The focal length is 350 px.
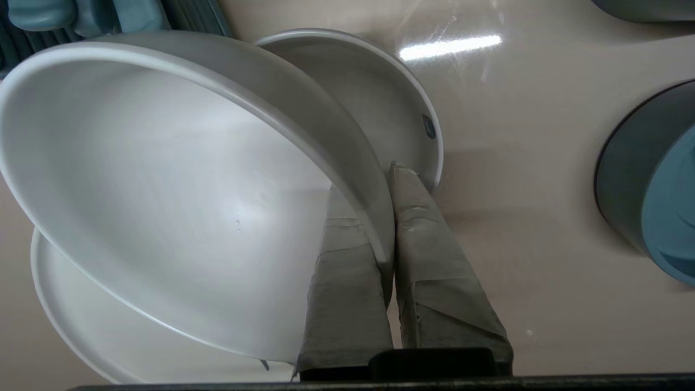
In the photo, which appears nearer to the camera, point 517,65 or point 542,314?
point 517,65

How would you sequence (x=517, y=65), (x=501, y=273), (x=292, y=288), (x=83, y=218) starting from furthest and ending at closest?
(x=501, y=273) > (x=517, y=65) > (x=292, y=288) > (x=83, y=218)

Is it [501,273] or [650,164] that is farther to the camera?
[501,273]

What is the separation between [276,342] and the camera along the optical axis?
17.5cm

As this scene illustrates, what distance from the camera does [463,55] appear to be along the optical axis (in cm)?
23.3

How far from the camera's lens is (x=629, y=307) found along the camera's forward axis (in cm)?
29.1

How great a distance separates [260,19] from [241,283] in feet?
0.56

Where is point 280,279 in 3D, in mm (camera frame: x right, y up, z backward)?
(-36, -43, -181)

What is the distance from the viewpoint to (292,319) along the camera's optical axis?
0.585 feet

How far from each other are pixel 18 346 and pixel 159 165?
1.001 ft

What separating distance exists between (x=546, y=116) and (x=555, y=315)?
0.560 feet

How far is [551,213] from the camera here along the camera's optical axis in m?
0.27

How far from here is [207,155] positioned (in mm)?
164

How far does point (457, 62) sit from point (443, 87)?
1.8cm

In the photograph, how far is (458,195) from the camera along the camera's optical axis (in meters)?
0.27

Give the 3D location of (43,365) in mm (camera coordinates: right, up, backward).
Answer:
(-287, -158, -323)

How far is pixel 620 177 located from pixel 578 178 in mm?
33

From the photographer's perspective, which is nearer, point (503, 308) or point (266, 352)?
point (266, 352)

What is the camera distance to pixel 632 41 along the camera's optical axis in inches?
8.92

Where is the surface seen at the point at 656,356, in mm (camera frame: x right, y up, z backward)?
(267, -140, -303)

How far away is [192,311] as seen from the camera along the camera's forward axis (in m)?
0.18

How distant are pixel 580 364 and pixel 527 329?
2.68 inches

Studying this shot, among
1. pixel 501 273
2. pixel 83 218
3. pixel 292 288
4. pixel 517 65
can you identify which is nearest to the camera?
pixel 83 218
